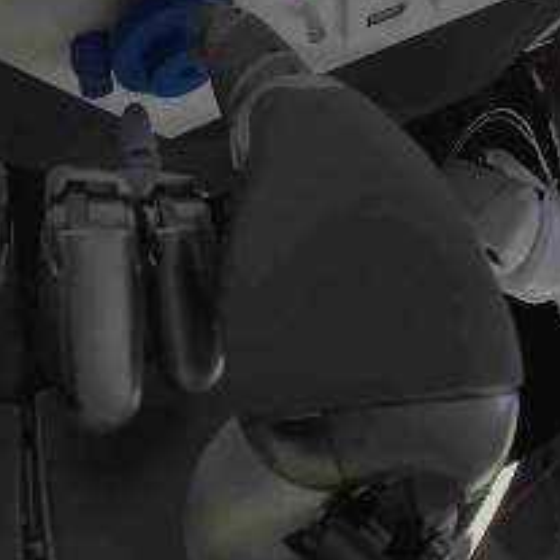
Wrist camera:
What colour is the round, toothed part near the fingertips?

It is blue.

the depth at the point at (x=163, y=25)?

about 0.122 m

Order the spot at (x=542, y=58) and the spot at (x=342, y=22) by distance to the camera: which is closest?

the spot at (x=342, y=22)

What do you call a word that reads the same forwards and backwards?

A palindrome

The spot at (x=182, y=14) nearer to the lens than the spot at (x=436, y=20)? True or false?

true

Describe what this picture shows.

A dark robotic hand with jointed fingers reaches toward a blue, ridged, gear-like part on a pale surface, with white machinery off to the right.

